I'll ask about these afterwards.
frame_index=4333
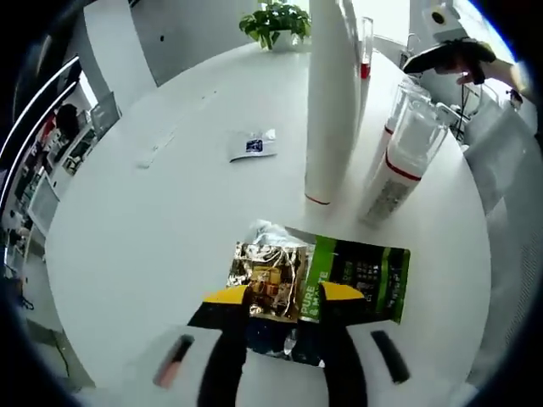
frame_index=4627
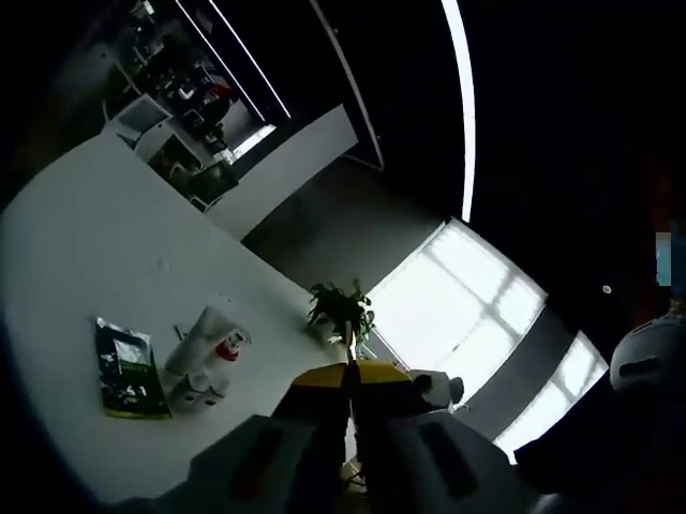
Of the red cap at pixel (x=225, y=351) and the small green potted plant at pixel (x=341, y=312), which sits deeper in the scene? The small green potted plant is more distant.
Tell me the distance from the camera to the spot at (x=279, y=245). The depth is 350.2 centimeters.
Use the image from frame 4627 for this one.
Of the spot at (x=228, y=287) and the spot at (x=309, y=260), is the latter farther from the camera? yep
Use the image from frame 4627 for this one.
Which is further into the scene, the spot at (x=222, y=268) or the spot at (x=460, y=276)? That's the spot at (x=460, y=276).
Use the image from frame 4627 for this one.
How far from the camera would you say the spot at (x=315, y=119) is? 261.0 centimeters or so.
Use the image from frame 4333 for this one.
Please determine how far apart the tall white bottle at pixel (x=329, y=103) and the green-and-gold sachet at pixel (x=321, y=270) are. 12.2 centimeters or so.
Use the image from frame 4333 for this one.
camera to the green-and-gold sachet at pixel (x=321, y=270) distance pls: The depth is 13.6 centimeters.
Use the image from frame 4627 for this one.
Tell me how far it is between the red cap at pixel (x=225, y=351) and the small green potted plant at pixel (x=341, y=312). About 85.8 centimeters.
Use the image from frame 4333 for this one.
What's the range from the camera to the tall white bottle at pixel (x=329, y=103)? It's roughly 6.9 centimeters from the lens.
